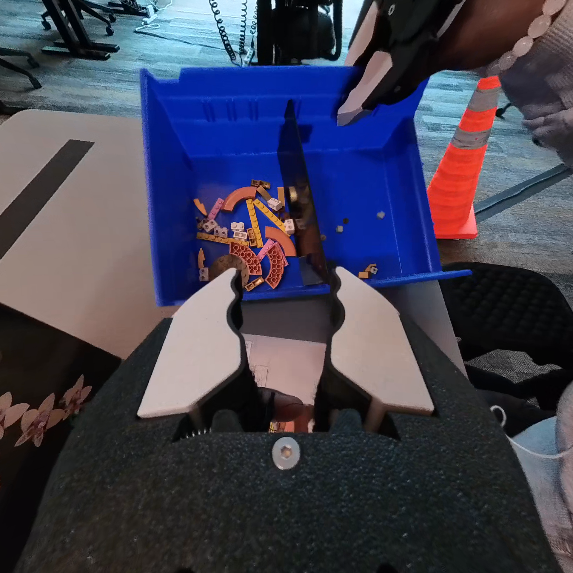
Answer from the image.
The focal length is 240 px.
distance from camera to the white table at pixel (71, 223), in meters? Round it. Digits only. 0.34
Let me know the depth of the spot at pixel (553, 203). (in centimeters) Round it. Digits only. 148
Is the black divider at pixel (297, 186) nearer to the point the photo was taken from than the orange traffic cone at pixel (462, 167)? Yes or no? Yes
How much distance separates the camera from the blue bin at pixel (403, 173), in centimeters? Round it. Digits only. 30
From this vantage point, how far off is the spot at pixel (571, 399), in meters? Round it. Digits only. 0.22
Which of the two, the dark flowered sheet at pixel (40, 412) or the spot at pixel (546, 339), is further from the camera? spot at pixel (546, 339)
